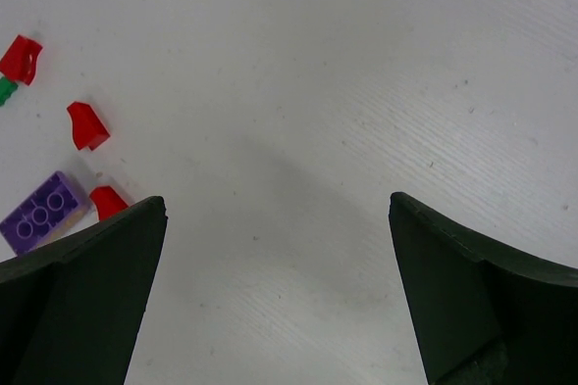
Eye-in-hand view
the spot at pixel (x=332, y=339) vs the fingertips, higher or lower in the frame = lower
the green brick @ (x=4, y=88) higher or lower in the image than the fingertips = higher
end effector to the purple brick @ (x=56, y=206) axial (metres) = 0.067
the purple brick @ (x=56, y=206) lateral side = left
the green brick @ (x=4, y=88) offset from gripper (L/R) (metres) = 0.216 to the left
